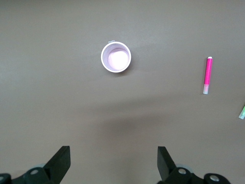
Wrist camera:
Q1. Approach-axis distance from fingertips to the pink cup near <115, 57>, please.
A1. 35.3 cm

